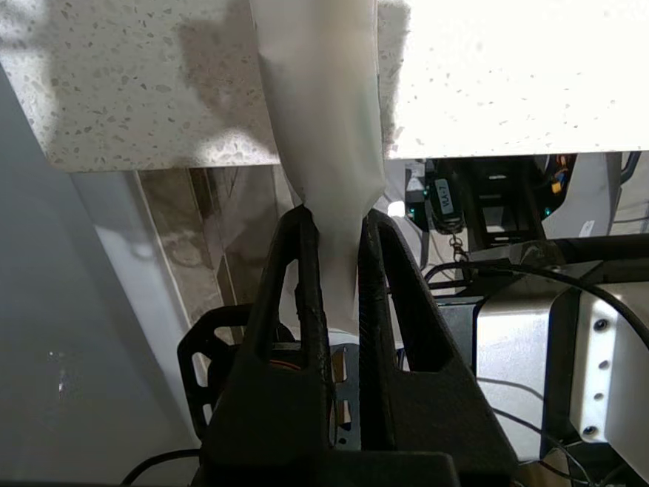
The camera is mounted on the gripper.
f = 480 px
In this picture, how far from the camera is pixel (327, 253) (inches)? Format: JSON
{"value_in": 5.3}
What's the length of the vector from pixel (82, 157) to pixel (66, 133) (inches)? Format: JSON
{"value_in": 0.6}
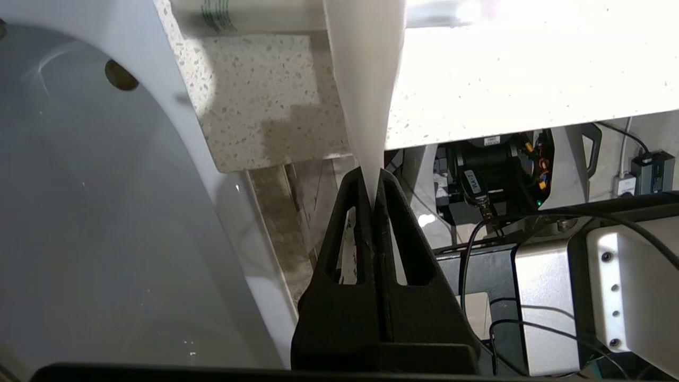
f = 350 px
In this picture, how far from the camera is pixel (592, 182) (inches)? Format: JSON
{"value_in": 47.1}
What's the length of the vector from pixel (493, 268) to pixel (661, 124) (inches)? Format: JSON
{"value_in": 46.2}
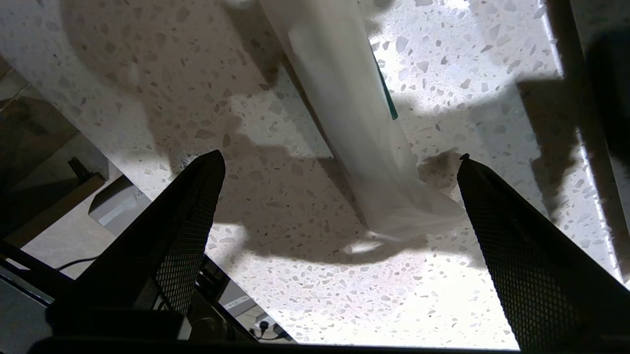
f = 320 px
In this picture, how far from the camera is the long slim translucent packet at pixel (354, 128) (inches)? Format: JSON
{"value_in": 4.7}
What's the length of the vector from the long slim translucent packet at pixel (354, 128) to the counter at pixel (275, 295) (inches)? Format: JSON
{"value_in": 4.1}
